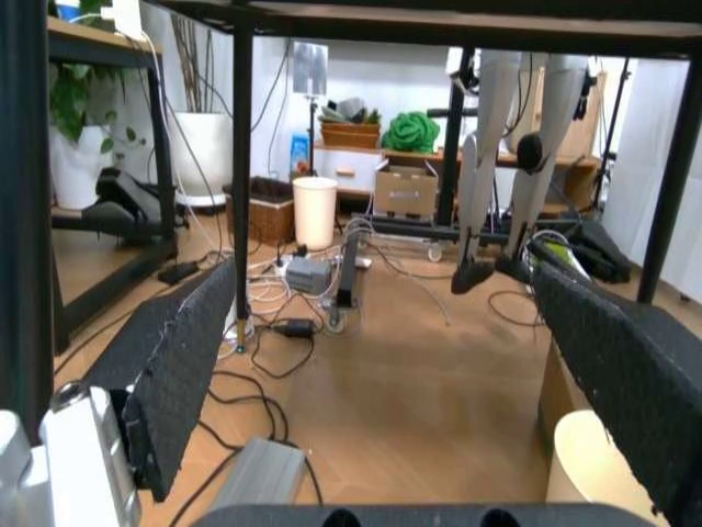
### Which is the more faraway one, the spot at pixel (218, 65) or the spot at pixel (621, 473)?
the spot at pixel (218, 65)

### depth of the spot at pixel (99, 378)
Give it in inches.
approx. 2.8 inches

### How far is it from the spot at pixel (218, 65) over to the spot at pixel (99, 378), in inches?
approx. 110.4 inches

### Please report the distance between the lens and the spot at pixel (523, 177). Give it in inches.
approx. 47.1 inches

